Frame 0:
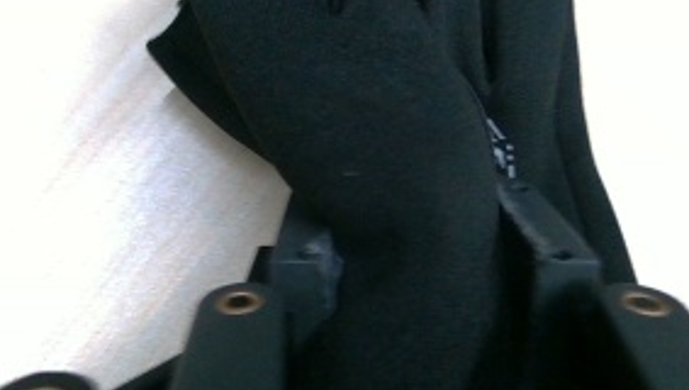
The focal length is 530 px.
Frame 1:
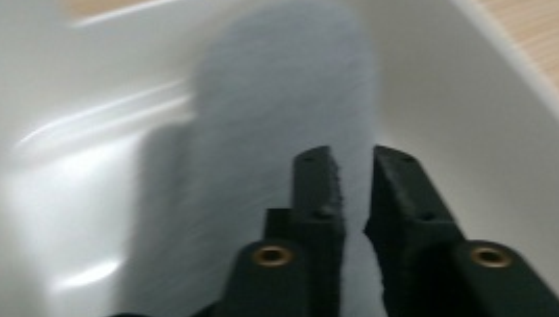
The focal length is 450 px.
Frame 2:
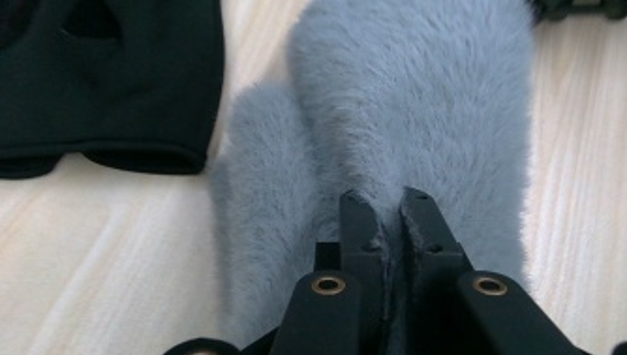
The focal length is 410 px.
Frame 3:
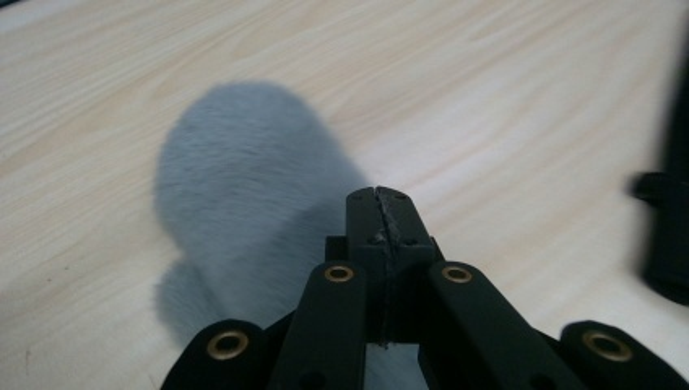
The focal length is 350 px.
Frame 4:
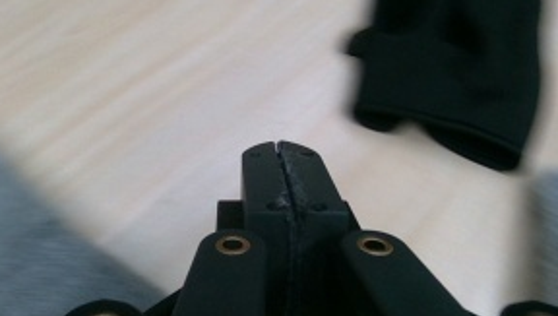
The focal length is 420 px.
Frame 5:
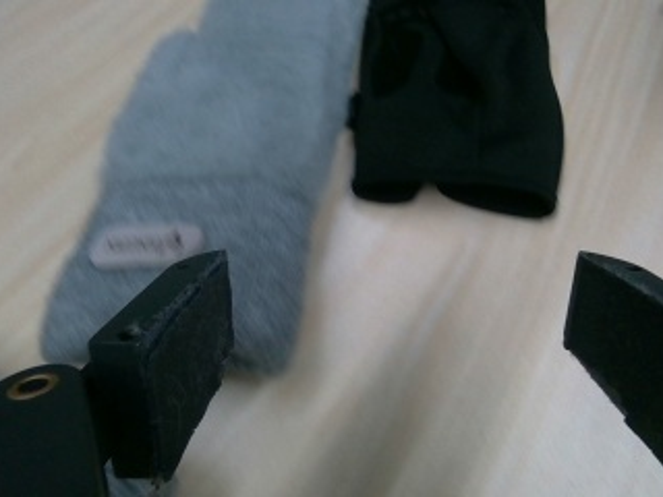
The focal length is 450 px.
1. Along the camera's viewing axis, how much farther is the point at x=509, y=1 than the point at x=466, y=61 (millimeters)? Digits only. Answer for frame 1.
129
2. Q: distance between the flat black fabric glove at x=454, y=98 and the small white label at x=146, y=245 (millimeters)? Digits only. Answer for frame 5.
144
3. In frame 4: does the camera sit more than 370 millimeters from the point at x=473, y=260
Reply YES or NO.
NO
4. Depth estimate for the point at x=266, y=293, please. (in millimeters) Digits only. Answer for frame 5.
167
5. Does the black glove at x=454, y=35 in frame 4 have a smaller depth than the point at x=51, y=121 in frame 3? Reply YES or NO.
NO
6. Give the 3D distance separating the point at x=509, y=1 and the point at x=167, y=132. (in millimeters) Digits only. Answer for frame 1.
257
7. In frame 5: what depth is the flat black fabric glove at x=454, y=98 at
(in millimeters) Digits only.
195
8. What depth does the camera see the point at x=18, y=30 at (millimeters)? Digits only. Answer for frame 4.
217
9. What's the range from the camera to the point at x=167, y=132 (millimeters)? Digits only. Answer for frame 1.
243
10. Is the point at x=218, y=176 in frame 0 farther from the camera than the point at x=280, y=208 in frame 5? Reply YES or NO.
NO
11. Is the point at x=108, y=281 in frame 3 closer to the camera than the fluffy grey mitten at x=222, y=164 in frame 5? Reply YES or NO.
YES
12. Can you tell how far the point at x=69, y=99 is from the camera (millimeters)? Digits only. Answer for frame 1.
229
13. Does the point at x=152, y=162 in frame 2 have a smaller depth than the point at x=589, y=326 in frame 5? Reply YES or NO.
NO
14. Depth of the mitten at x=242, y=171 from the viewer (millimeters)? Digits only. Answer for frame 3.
171
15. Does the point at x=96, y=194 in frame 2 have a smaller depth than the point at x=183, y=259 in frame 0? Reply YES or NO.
NO
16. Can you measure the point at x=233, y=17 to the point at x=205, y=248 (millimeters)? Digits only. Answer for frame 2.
115
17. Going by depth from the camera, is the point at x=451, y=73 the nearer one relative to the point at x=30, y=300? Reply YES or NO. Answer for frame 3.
NO
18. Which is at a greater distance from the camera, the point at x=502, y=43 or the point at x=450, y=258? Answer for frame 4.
point at x=502, y=43
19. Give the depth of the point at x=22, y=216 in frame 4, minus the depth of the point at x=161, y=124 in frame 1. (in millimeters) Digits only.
-69
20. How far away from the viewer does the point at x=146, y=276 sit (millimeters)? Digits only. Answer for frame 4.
170
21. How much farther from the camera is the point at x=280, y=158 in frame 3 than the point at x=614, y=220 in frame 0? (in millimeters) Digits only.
57
